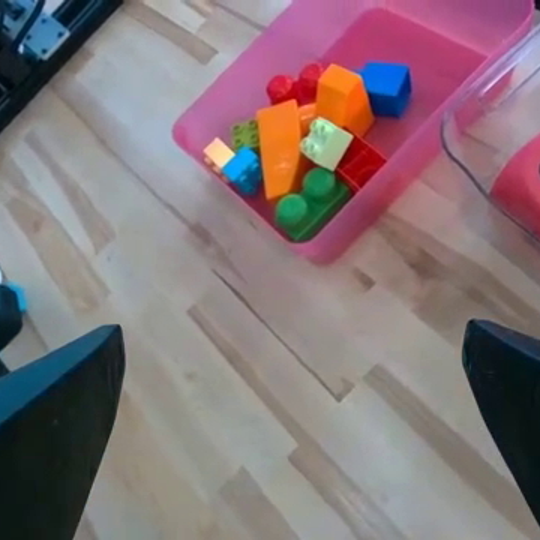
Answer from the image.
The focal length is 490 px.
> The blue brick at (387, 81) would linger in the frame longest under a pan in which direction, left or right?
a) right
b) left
a
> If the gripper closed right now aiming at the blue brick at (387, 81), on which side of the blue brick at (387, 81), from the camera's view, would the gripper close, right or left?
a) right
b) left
b
